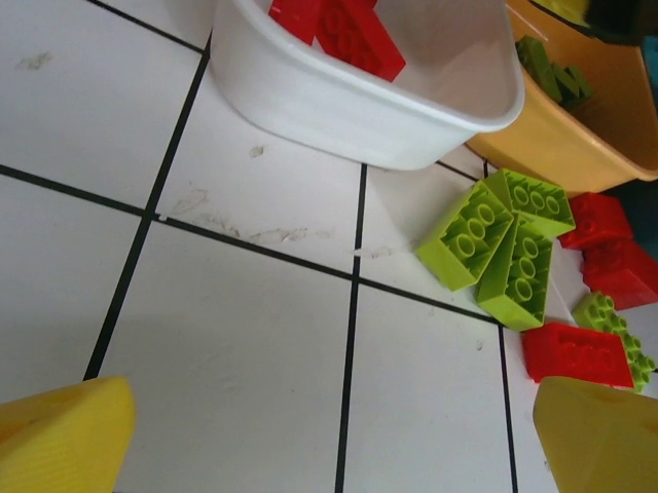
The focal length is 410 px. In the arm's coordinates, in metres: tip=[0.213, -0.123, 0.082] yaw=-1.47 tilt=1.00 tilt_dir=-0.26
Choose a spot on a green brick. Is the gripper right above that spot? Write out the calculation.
Green brick: pixel (458, 249)
Spot straight below the gripper: (235, 412)
Gap right in the picture ≈ 0.105 m
Gap up in the picture ≈ 0.083 m
Picture right, in the arm's axes = (cos(yaw), sin(yaw)) = (cos(-1.47), sin(-1.47)) = (0.101, -0.995)
Picture up, in the arm's axes = (-sin(yaw), cos(yaw)) = (0.995, 0.101)
Move = gap right × picture right + gap up × picture up = 0.105 × (0.101, -0.995) + 0.083 × (0.995, 0.101) = (0.093, -0.096) m
Goal = tip + move = (0.213, -0.123) + (0.093, -0.096) = (0.306, -0.219) m
Length of the move = √(0.093² + (-0.096)²) = 0.134 m
Lined up (within 0.02 m)? 0.134 ≥ 0.02, so no
